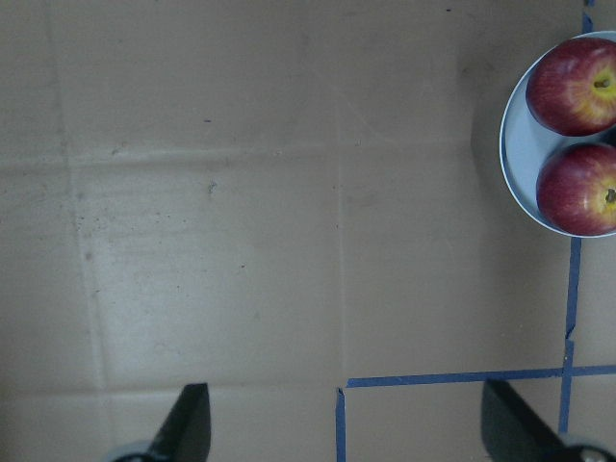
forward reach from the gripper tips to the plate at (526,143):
10.4 inches
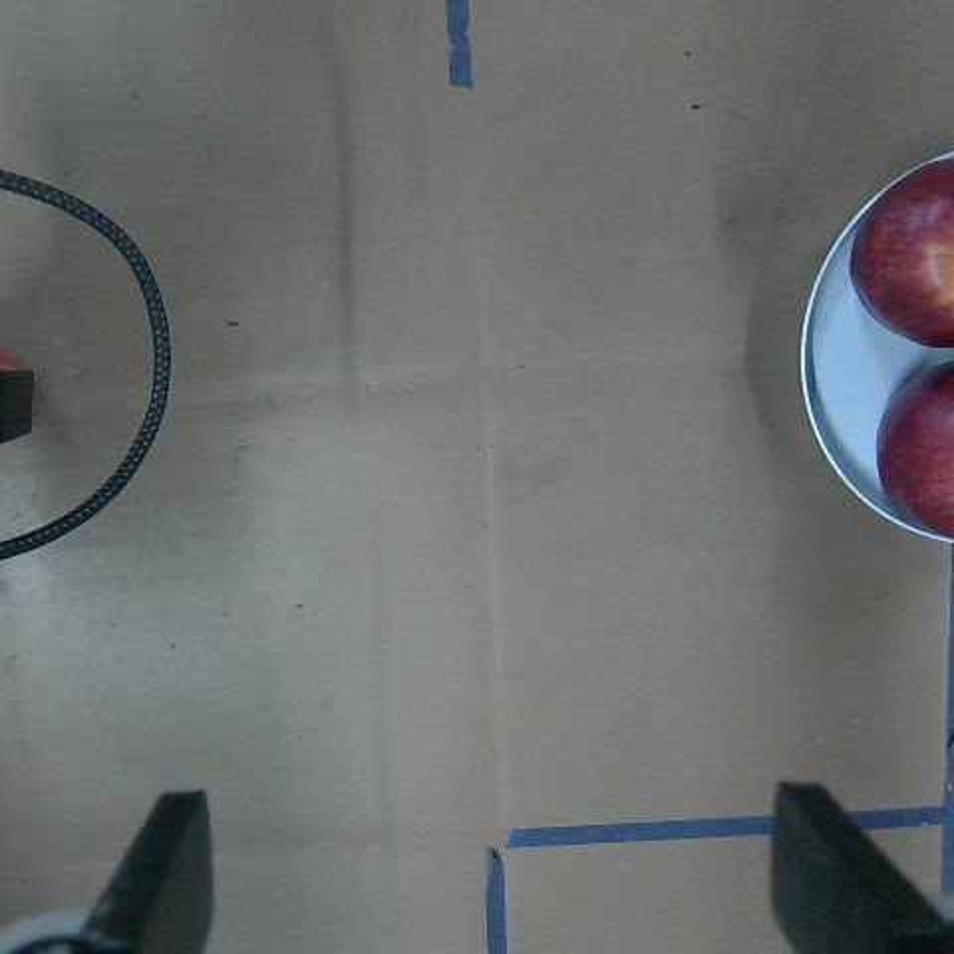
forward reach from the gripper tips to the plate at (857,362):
11.1 inches
